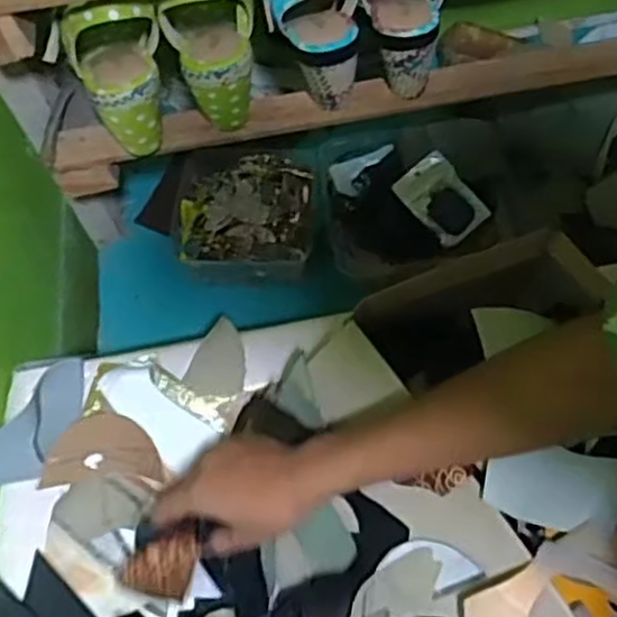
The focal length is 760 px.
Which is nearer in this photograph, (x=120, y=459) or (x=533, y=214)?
(x=120, y=459)

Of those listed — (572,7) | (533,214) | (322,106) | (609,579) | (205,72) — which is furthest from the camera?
(572,7)

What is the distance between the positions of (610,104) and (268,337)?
21.58 inches

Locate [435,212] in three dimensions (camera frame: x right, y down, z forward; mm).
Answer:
(146, -111, 854)

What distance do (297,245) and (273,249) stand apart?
30 mm

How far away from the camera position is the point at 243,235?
856 millimetres

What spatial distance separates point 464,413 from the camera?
0.474 meters

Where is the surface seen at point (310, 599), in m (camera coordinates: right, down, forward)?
(0.002, 0.205, 0.578)

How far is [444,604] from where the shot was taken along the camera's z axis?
56.3cm

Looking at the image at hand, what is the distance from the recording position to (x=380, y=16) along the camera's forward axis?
2.059 ft

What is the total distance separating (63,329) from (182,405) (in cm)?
28.4

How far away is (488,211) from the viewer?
85.6cm

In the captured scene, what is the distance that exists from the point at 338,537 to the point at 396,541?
5.2 centimetres

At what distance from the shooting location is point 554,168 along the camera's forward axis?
93.5cm

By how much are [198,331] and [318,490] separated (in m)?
0.408

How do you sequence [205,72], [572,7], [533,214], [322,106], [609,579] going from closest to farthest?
1. [609,579]
2. [205,72]
3. [322,106]
4. [533,214]
5. [572,7]

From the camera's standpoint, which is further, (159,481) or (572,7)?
(572,7)

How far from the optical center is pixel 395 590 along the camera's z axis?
1.902 feet

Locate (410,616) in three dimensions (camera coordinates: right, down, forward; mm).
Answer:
(73, 216, 572)

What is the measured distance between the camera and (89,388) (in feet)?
2.314

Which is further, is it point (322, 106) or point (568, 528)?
point (322, 106)

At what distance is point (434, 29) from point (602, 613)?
46.4 centimetres

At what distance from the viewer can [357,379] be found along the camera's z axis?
0.607 meters
